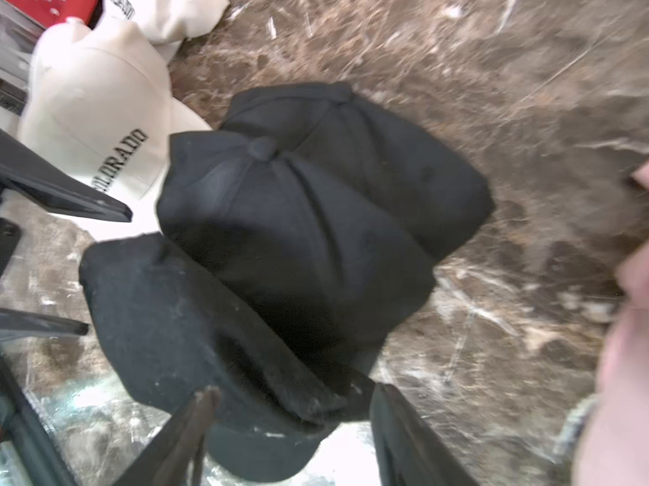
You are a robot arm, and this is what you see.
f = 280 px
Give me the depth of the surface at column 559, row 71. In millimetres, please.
About 211 mm
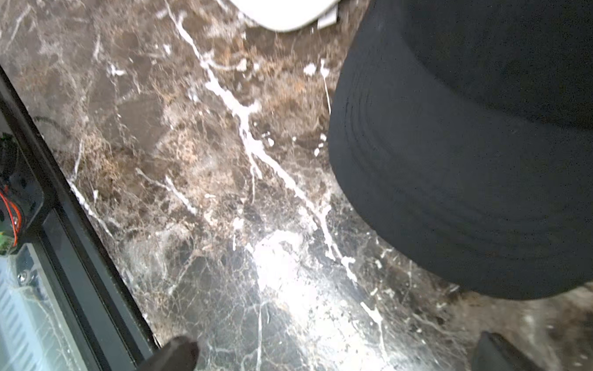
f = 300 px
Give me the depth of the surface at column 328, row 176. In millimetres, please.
About 196 mm
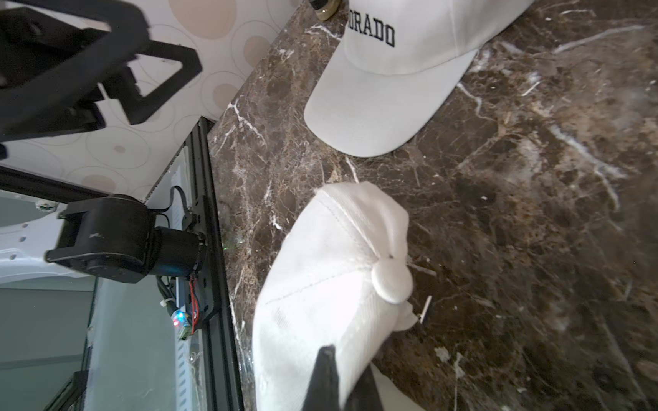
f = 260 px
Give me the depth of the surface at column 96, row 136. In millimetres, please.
About 542 mm
